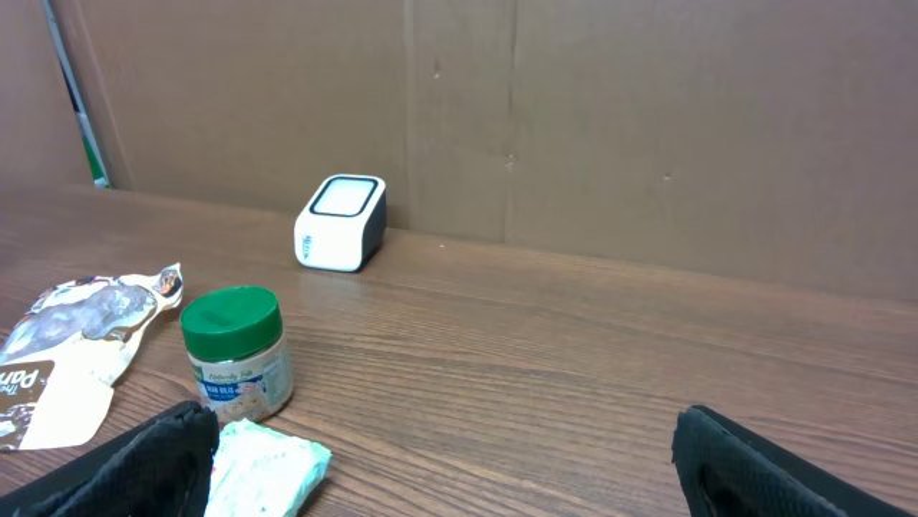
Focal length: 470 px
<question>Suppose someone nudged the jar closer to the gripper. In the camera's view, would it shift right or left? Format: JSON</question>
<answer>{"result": "right"}</answer>
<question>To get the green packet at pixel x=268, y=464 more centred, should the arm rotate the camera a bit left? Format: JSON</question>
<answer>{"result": "yes"}</answer>
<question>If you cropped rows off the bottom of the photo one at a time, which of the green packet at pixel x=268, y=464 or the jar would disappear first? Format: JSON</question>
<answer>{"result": "the green packet"}</answer>
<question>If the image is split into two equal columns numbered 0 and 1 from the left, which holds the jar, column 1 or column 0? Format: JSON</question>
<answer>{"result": "column 0"}</answer>
